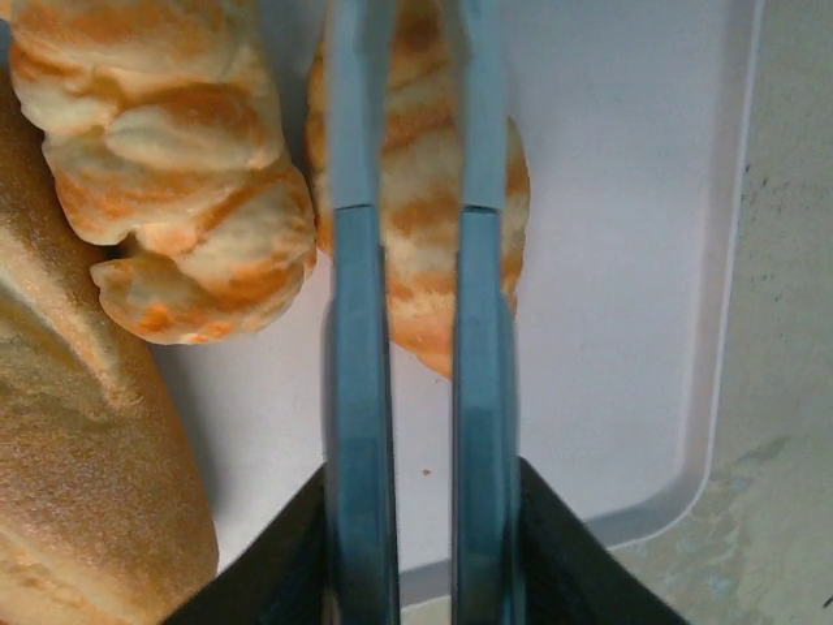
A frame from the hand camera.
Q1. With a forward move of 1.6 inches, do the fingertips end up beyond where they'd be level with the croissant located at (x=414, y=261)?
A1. nope

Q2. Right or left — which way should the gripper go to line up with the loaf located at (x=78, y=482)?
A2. left

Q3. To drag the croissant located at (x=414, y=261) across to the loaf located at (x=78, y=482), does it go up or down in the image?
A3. down

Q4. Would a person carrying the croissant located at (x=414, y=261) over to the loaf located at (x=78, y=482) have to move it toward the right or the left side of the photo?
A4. left

